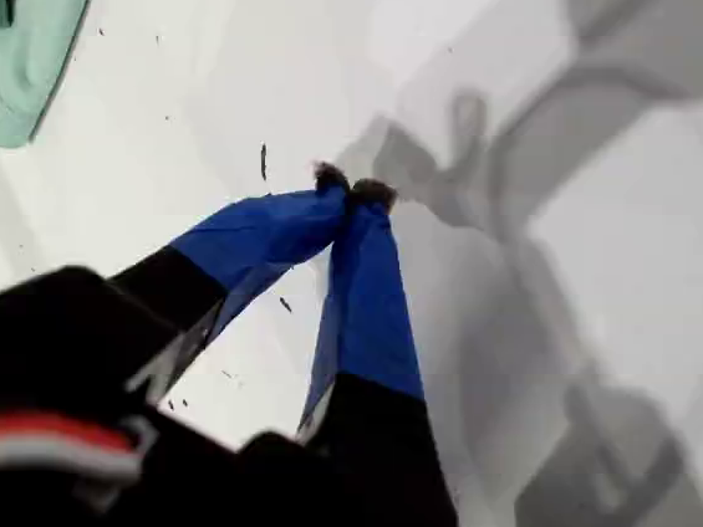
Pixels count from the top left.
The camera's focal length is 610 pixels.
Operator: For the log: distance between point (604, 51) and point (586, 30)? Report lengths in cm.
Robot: 0.6cm
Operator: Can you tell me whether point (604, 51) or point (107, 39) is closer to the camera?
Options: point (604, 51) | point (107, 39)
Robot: point (604, 51)
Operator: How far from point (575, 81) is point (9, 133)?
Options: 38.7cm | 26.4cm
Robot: 26.4cm
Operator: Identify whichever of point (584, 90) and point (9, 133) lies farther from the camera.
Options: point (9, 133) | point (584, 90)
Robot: point (9, 133)
